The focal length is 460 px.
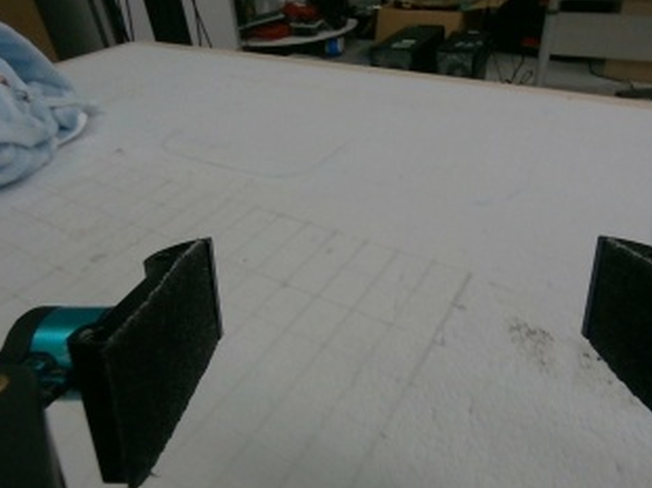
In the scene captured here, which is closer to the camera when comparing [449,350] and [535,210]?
[449,350]

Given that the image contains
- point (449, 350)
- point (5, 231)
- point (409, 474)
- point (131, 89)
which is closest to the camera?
point (409, 474)

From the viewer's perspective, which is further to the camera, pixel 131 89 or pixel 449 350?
pixel 131 89

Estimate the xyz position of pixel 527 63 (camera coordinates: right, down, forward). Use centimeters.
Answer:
(102.0, -91.2, 223.7)

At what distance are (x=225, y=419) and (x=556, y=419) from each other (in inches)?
4.67

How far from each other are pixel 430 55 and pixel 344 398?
177.1 centimetres

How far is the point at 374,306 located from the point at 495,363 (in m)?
0.058

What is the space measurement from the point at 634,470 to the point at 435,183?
190 millimetres

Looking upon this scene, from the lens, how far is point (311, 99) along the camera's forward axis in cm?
42.8

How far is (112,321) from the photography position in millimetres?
69

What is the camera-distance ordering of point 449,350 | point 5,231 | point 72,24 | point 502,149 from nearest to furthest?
point 449,350 → point 5,231 → point 502,149 → point 72,24

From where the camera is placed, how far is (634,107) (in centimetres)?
35.9

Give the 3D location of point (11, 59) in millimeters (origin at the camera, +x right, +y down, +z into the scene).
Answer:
(-251, -148, 380)

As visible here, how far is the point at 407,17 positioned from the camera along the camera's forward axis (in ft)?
7.806

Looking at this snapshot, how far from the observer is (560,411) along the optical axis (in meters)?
0.157

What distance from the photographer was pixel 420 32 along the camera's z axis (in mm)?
1756

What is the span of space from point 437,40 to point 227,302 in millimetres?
1798

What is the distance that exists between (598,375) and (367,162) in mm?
202

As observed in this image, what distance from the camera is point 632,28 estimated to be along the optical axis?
5.048 feet

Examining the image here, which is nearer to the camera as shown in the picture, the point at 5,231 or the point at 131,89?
the point at 5,231

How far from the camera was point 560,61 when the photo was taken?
7.806ft

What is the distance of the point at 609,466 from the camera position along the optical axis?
140 mm

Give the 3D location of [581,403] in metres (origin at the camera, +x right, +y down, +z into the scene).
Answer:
(0.093, 0.058, 0.158)
